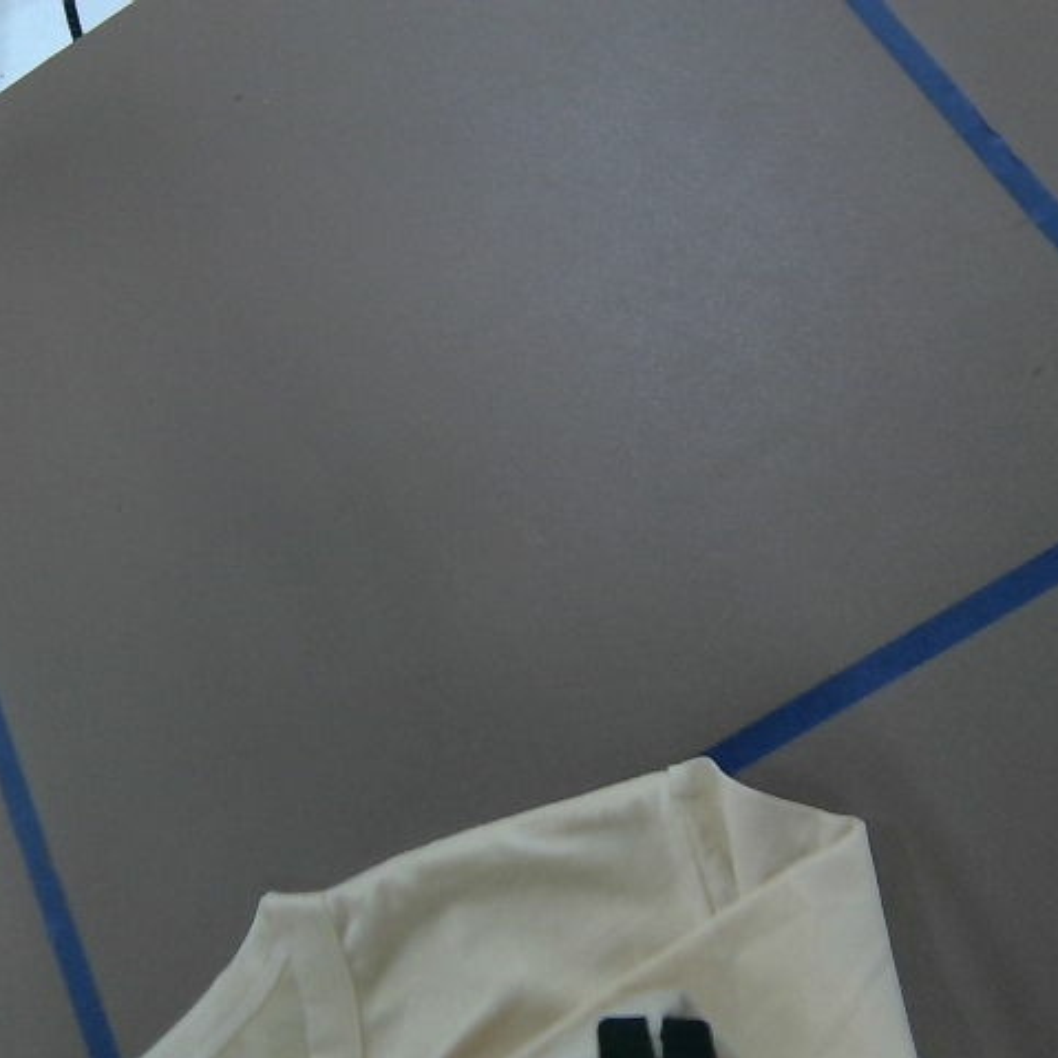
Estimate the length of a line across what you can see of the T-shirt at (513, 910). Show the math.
True size: about 18.4 cm
Edges: (259, 910), (880, 910)
Size in pixels = 880 - 259 = 621 px
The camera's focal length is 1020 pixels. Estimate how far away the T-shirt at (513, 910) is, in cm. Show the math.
Depth = focal length * true size / size in pixels = 1020 * 18.4 / 621 = 30.2 cm
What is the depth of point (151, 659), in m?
0.359
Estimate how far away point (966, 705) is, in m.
0.292
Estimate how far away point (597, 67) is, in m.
0.379
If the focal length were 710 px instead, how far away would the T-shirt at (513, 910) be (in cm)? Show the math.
Depth = focal length * true size / size in pixels = 710 * 18.4 / 621 = 21.0 cm
